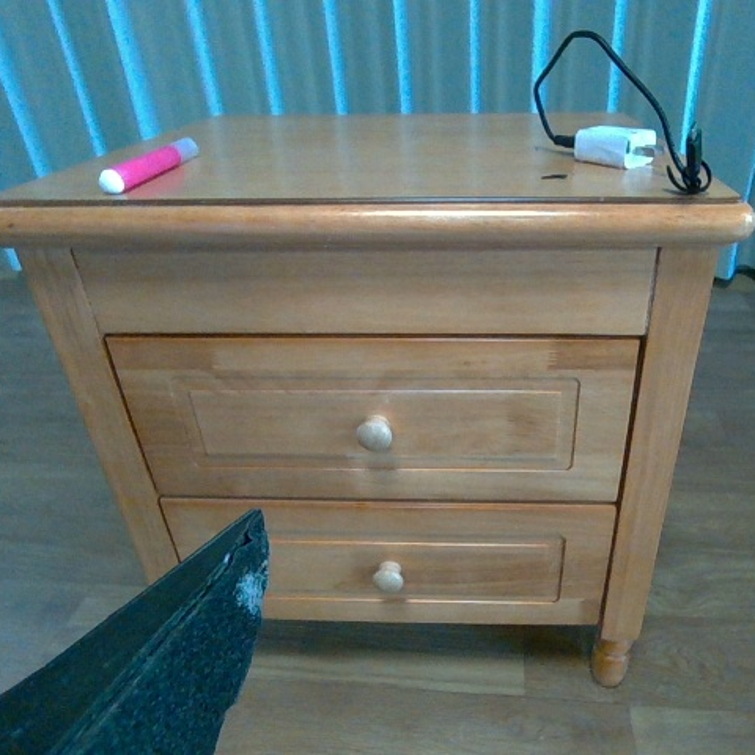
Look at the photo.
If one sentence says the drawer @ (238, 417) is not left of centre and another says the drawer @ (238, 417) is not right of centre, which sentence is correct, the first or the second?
the second
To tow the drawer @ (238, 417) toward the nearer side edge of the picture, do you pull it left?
yes
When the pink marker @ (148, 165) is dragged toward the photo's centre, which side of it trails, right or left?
left
